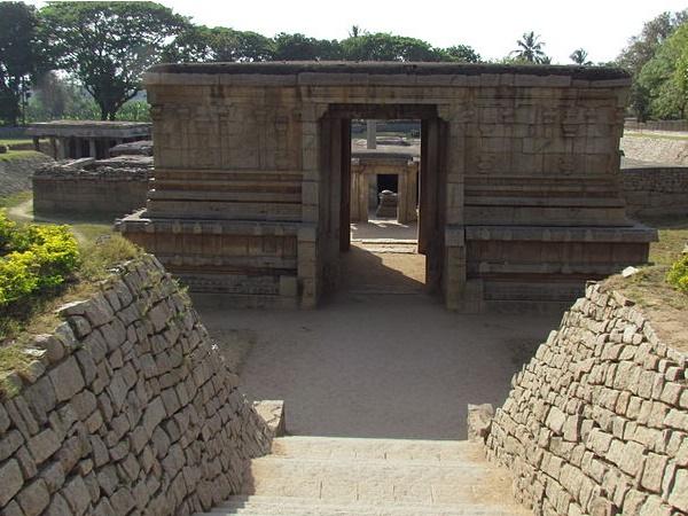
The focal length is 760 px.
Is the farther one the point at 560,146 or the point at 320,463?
the point at 560,146

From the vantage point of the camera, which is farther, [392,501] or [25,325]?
[392,501]

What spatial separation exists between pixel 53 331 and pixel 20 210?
91.2ft

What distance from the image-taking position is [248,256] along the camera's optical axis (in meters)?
19.2

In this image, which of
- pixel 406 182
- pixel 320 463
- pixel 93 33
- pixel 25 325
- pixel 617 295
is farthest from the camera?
pixel 93 33

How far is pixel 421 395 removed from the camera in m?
13.9

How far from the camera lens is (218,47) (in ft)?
225

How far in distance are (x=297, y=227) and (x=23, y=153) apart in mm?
26313

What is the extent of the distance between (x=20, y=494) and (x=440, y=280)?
16.6 meters

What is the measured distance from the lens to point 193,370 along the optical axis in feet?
27.4

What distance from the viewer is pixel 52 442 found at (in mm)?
5137

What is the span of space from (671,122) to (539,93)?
37.4 m

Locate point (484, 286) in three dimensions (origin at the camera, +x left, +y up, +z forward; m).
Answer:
(-3.49, -0.70, 18.97)

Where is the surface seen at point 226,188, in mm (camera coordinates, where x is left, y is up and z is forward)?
(2989, 1764, 19438)

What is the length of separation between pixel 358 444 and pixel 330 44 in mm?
67092

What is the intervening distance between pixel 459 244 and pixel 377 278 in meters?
4.92

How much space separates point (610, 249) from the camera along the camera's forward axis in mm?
18672

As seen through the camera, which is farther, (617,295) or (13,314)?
(617,295)

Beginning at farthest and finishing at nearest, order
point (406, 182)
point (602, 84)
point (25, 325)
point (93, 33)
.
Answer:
point (93, 33)
point (406, 182)
point (602, 84)
point (25, 325)

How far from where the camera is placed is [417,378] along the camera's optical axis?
14711mm

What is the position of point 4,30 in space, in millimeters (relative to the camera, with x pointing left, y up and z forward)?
(27105, 18146, 60938)

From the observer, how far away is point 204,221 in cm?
1916

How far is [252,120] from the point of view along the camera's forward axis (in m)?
19.1
